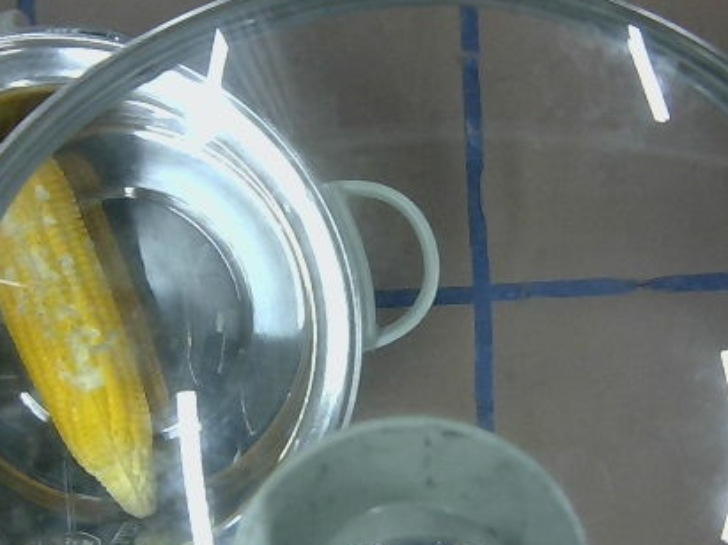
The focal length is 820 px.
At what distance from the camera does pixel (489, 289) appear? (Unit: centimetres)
46.4
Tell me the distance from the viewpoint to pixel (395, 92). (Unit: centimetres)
45.8
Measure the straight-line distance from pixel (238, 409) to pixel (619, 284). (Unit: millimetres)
227
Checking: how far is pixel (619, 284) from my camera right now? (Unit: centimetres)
46.7
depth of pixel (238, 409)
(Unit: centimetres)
38.8
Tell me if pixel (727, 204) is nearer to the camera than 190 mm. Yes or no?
no
